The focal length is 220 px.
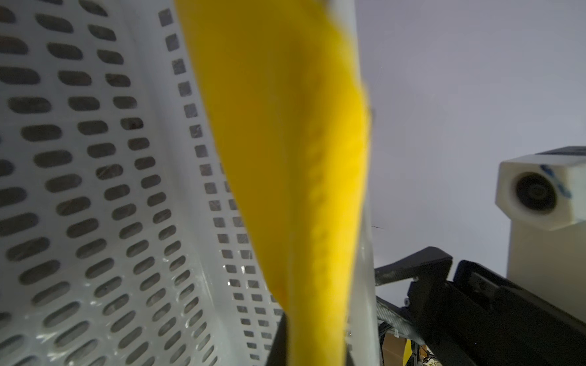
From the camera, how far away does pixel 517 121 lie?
0.307m

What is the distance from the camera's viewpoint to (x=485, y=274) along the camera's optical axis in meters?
0.145

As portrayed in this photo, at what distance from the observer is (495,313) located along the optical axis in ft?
0.425

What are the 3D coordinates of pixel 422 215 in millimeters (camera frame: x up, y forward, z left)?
(-60, 435, -260)

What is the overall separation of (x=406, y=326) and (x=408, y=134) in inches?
12.36

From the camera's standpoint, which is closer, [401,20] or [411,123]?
[401,20]

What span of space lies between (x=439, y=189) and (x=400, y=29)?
0.260 meters

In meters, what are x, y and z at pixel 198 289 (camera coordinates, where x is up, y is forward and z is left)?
(-0.067, 0.153, 0.063)

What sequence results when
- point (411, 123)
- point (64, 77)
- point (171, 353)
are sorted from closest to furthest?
point (64, 77), point (171, 353), point (411, 123)

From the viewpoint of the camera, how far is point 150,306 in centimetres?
12.8

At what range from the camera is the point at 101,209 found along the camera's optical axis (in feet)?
0.354

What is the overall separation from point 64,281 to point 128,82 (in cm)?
8.8

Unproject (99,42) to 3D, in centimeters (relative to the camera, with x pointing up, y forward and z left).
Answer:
(5.9, 10.5, 8.7)

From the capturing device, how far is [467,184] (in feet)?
1.221

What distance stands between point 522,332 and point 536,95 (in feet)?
1.081

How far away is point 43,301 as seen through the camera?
95 millimetres

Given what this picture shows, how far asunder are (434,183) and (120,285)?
1.477 feet

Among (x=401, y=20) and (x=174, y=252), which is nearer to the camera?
(x=174, y=252)

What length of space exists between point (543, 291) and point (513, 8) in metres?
0.324

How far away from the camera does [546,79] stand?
0.275 m

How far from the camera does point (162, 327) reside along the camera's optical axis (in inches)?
5.26

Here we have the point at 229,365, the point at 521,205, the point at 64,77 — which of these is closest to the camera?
the point at 64,77

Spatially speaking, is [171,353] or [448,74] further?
[448,74]
